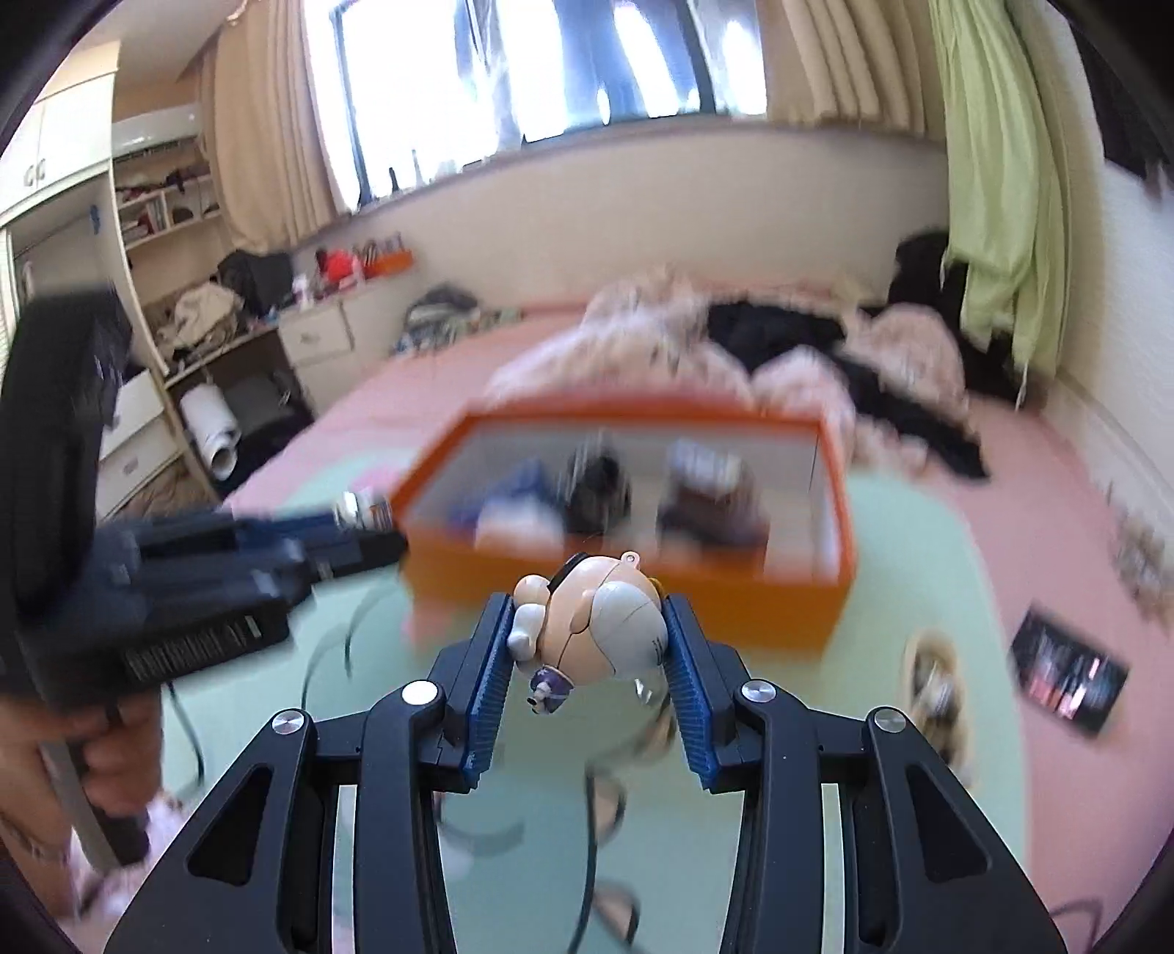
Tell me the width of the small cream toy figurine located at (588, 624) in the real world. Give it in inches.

1.5 in

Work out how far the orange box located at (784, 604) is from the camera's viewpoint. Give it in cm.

17.2 cm

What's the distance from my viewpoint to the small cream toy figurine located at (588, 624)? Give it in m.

0.100 m

